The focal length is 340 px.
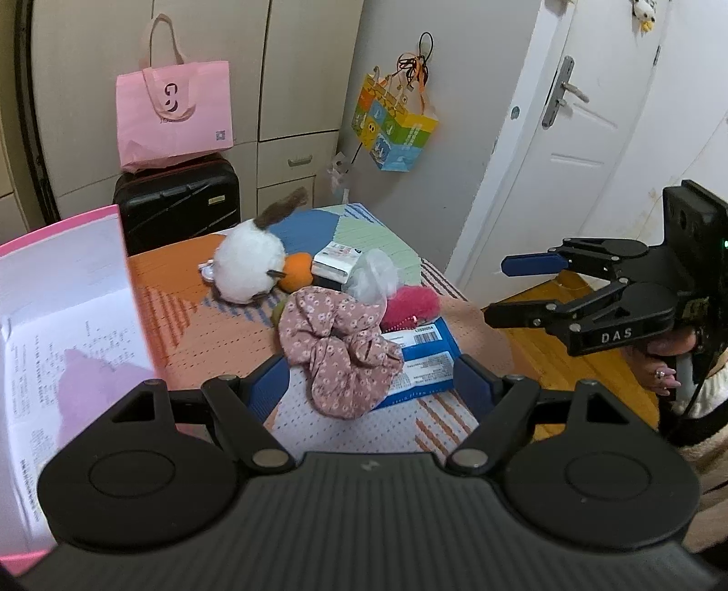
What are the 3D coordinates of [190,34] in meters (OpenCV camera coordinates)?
(-0.473, -0.661, 0.636)

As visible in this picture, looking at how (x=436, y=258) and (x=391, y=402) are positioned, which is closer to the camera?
(x=391, y=402)

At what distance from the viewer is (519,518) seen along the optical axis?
43mm

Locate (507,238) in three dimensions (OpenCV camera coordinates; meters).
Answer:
(0.468, -0.142, 1.070)

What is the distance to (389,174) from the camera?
1.095 metres

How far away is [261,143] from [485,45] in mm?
764

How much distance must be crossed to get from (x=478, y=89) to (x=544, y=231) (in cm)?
69.4

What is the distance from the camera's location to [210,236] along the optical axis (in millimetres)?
417

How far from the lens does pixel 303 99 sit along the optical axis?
103.0 cm

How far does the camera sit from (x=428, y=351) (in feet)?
1.054

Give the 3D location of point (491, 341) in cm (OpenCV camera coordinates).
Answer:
(14.6, 7.1, 37.8)

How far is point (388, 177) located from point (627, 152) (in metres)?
1.152

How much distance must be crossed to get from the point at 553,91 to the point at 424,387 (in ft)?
2.737

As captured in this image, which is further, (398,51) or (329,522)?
(398,51)

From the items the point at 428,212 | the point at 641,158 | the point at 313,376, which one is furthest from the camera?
the point at 641,158

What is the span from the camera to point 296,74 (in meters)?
0.944

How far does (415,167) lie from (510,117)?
0.351 m

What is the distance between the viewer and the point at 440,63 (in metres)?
0.779

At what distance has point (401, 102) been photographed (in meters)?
0.810

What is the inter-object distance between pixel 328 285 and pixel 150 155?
66.8cm

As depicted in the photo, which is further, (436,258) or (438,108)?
(436,258)

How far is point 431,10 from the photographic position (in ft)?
2.402

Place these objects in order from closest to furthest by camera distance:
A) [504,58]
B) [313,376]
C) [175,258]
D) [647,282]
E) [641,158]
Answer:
[647,282]
[313,376]
[175,258]
[504,58]
[641,158]
